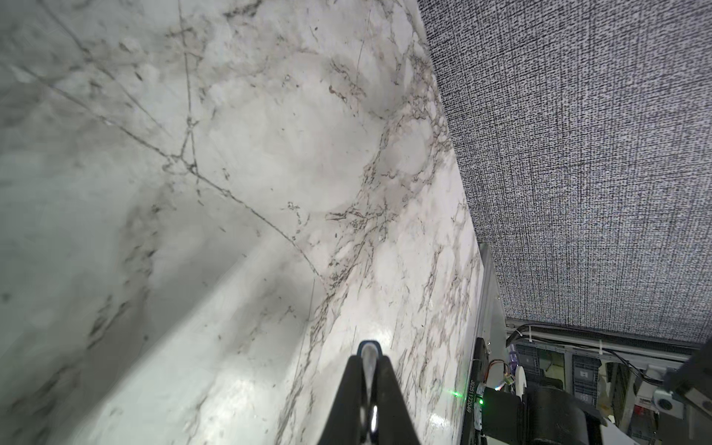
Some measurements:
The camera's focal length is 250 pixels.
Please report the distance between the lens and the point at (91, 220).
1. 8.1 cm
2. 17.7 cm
1.
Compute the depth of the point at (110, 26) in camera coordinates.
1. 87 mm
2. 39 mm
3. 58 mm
1.
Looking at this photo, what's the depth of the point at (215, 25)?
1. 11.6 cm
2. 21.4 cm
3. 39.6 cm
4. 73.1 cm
1.
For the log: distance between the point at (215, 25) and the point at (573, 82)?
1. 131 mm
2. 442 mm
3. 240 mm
2.
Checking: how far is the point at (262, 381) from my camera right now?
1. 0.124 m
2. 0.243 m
1.
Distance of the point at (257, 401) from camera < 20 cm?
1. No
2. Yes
2.
